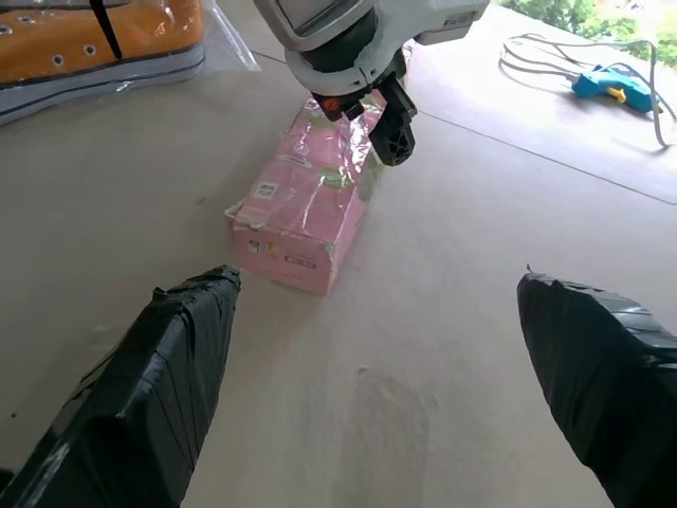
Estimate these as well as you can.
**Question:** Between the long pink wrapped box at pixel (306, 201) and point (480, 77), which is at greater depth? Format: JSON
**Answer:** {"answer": "point (480, 77)"}

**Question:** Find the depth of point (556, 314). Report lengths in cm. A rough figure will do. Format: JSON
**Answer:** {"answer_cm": 8}

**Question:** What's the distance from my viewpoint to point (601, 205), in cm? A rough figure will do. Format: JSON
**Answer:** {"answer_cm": 33}

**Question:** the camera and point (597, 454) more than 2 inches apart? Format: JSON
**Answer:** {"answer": true}

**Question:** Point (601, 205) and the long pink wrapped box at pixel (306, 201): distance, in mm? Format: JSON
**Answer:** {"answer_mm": 254}

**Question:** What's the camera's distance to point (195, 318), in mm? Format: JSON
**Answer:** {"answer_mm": 75}

